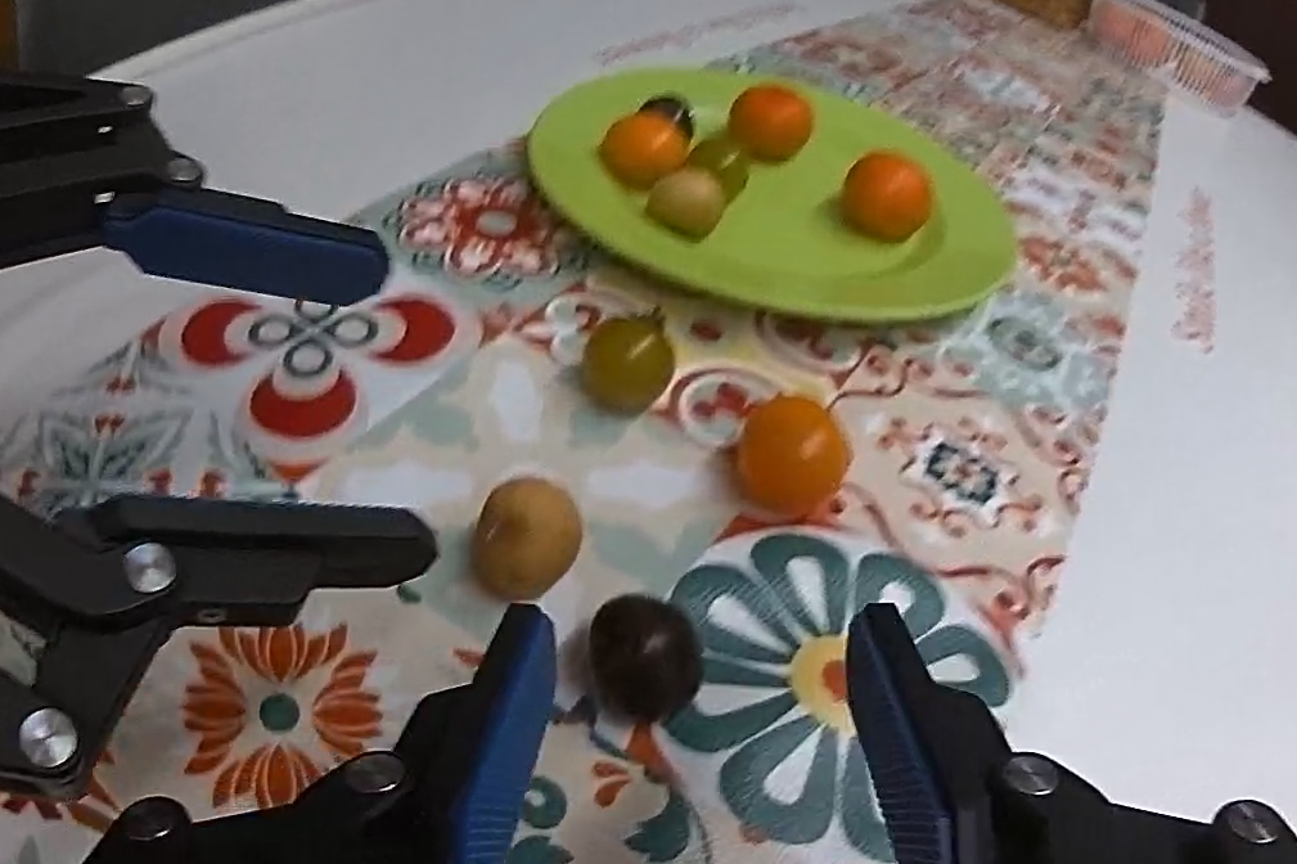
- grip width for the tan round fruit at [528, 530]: 2.5 centimeters
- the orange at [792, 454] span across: 3.1 centimeters
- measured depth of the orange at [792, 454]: 20.9 centimeters
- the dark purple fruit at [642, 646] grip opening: 2.4 centimeters
